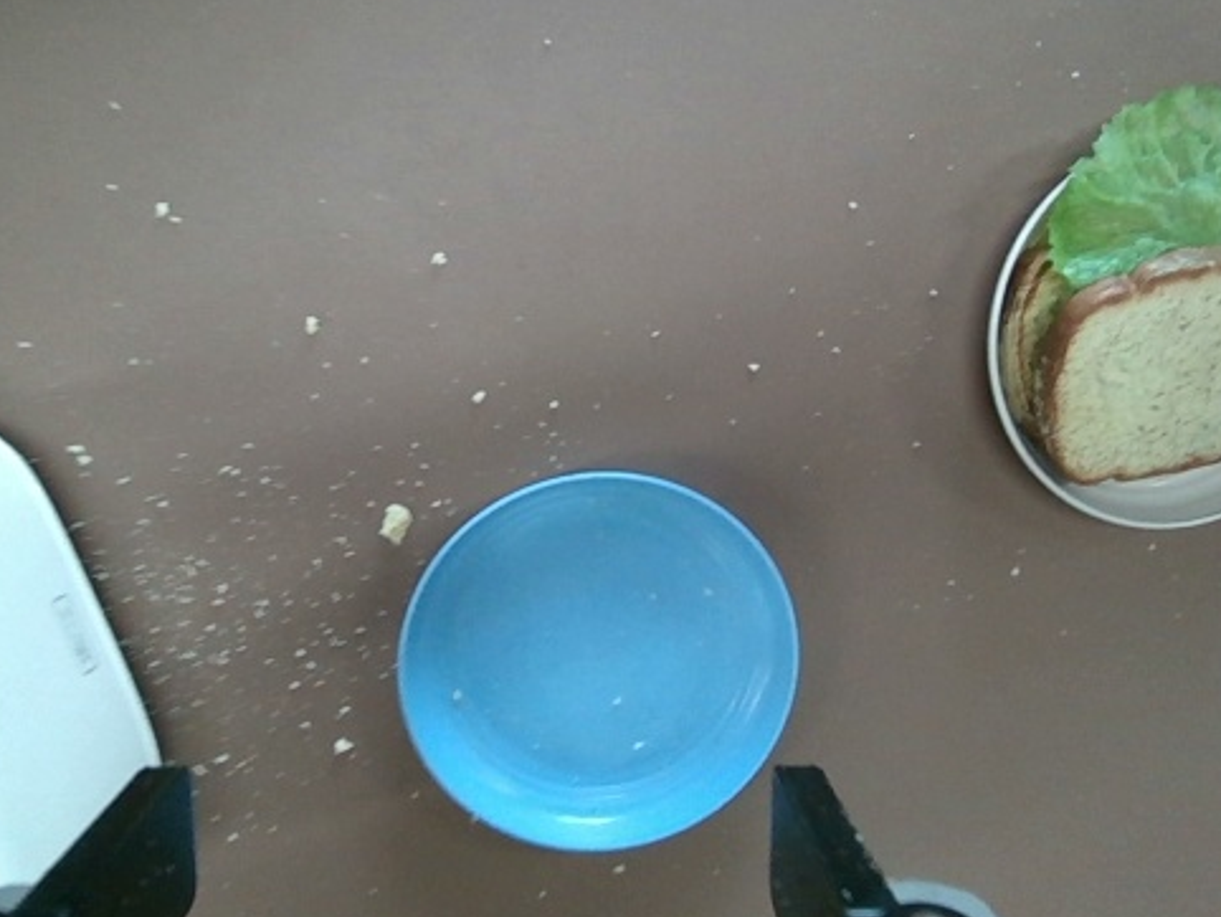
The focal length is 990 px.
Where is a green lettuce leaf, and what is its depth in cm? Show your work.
Position in the image: (1161, 183)
Opposite edges: (1129, 106), (1169, 248)
Apparent span = √((1169 - 1129)² + (248 - 106)²) = 148 px
Physical span ≈ 6.9 cm
Distance from the camera = focal length × physical span / apparent span = 990 × 6.9 / 148 = 46.2 cm
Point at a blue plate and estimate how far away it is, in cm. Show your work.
Position in the image: (599, 652)
Opposite edges: (401, 661), (796, 661)
Apparent span = 796 - 401 = 395 px
Physical span ≈ 19.7 cm
Distance from the camera = focal length × physical span / apparent span = 990 × 19.7 / 395 = 49.4 cm
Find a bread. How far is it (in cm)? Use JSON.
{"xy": [1189, 360], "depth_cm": 45.8}
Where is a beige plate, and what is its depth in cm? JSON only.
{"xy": [1202, 495], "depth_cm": 50.8}
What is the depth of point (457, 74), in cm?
45.8
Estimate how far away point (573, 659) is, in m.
0.501
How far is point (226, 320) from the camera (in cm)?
46.7
